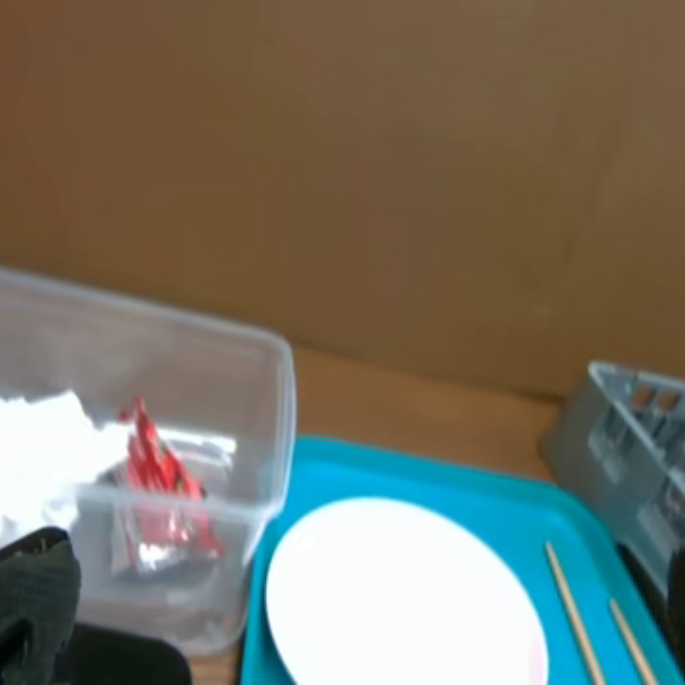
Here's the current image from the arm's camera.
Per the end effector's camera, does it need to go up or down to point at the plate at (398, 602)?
Down
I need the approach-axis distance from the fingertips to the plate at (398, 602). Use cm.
Roughly 22.7 cm
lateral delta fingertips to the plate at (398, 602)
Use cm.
1.4 cm right
